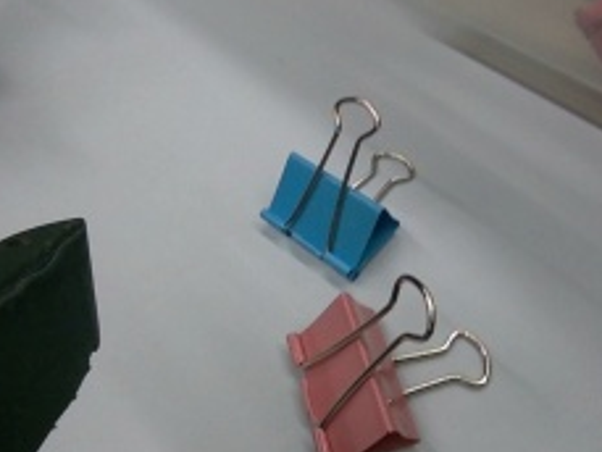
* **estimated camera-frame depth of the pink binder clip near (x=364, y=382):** 15.2 centimetres
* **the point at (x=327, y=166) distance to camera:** 22.2 centimetres
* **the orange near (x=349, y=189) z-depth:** Not found
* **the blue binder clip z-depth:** 18.8 centimetres
